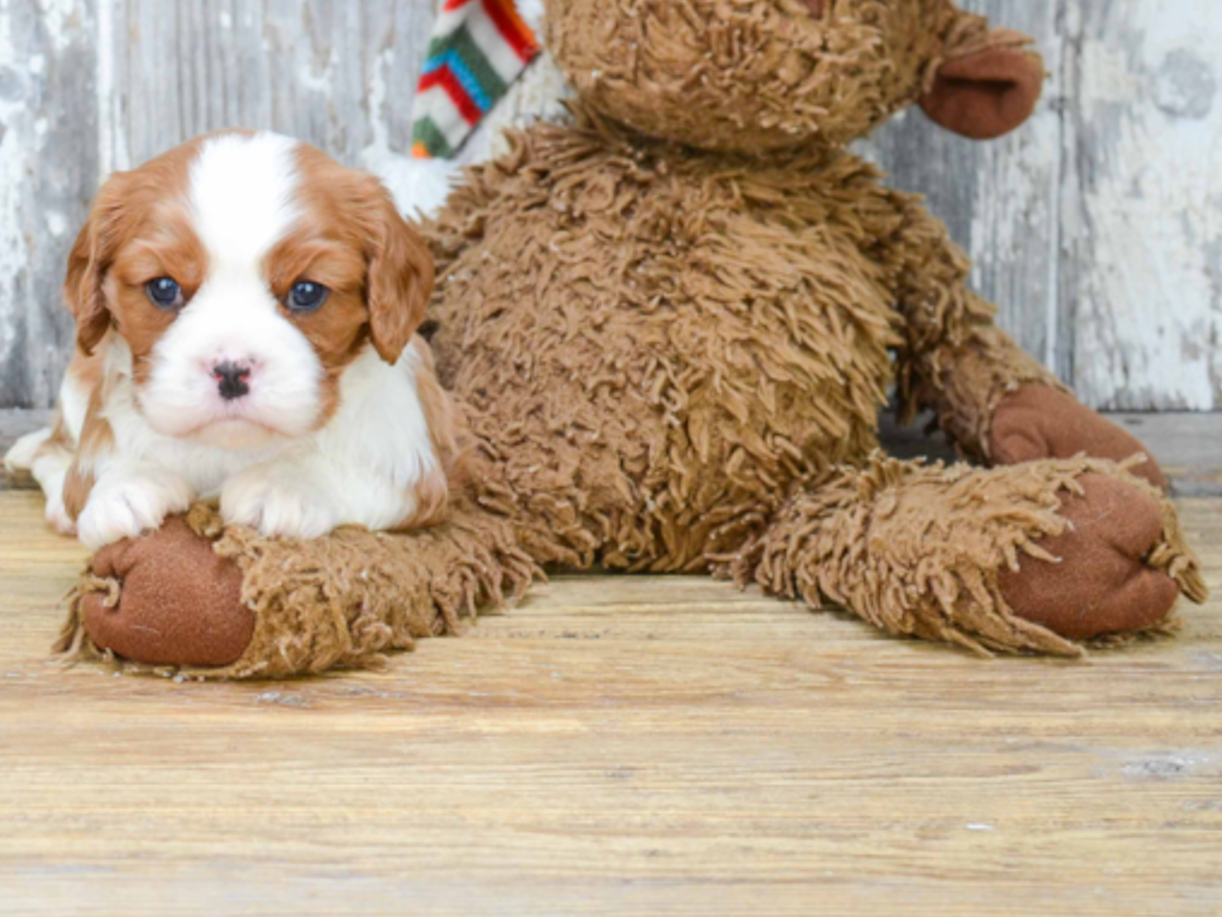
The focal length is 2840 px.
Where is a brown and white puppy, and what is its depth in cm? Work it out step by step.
Pixel: (244, 350)
Edge pixels: (61, 528), (398, 210)
Apparent span = √((398 − 61)² + (528 − 210)²) = 463 px
Actual span ≈ 19.5 cm
Distance = focal length × actual span / apparent span = 2840 × 19.5 / 463 = 119.6 cm
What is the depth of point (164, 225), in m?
1.18
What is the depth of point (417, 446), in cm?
124.9
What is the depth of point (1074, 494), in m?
1.19
